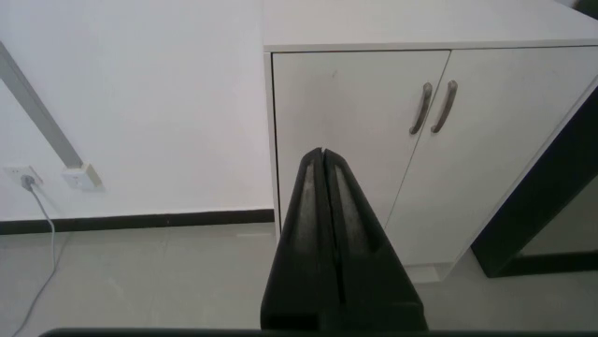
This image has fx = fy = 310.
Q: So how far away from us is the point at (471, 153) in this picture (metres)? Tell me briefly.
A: The camera is separated from the point at (471, 153) by 0.529 metres.
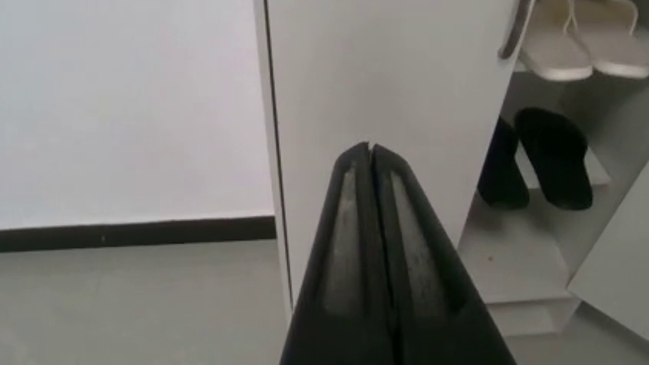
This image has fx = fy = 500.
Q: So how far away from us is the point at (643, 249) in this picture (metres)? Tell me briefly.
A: The camera is separated from the point at (643, 249) by 0.670 metres.
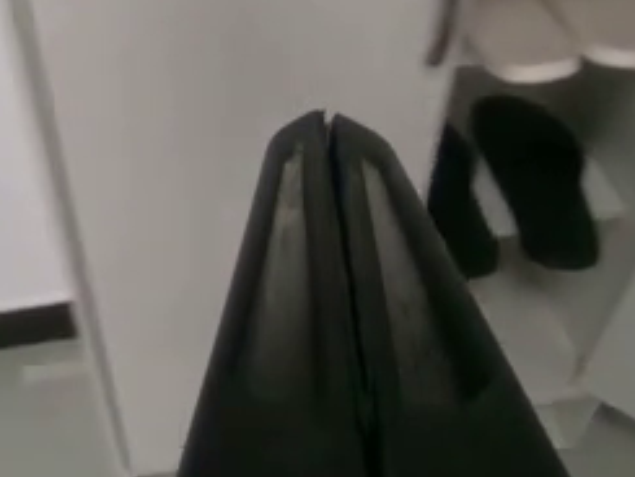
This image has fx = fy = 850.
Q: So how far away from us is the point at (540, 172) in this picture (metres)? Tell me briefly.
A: The camera is separated from the point at (540, 172) by 0.763 metres.
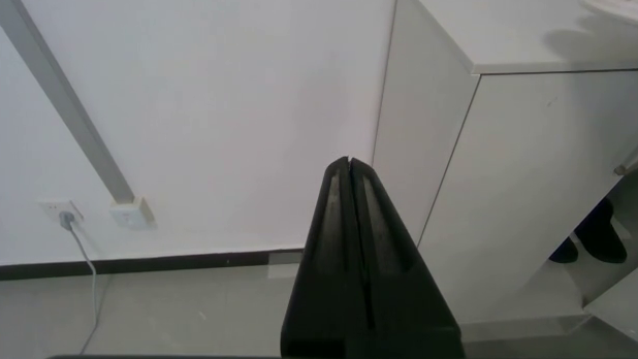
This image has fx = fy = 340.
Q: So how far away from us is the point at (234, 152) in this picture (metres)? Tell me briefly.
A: The camera is separated from the point at (234, 152) by 0.665 metres.
